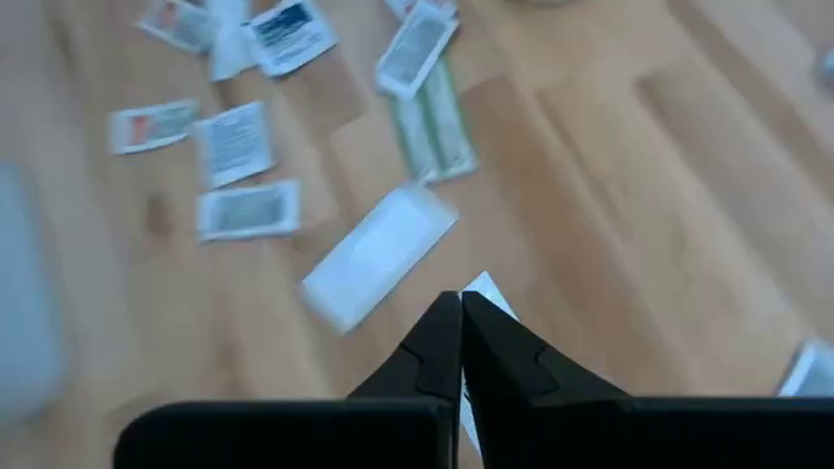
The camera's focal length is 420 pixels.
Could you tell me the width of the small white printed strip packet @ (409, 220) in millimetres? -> 40
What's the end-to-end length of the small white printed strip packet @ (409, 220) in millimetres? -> 93
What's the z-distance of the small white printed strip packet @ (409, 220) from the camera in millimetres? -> 239
